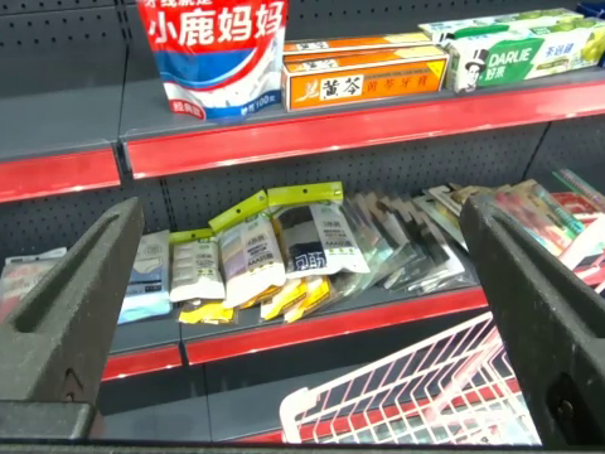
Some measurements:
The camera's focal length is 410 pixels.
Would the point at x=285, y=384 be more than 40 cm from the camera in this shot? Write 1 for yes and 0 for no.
1

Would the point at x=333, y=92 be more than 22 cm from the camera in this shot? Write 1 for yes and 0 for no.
1

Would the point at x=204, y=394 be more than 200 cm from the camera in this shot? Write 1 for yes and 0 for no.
0

